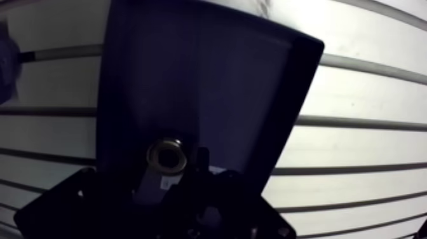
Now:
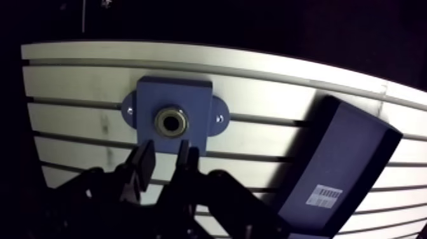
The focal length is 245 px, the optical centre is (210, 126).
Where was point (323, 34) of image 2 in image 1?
out of view
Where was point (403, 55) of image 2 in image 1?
out of view
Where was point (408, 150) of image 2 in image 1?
[369, 96]
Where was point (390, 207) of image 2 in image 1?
[354, 201]
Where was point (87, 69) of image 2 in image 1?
out of view
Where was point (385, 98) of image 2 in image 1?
out of view
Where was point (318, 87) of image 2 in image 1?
out of view
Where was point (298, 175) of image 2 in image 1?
[98, 134]
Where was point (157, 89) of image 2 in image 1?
out of view
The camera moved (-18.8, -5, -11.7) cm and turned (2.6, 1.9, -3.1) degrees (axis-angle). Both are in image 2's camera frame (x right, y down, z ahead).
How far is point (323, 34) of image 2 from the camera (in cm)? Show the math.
Match in image 1: out of view, so can't triangulate
Depth: about 23.3 cm
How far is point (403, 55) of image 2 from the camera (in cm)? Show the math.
Match in image 1: out of view, so can't triangulate
Depth: about 23.7 cm
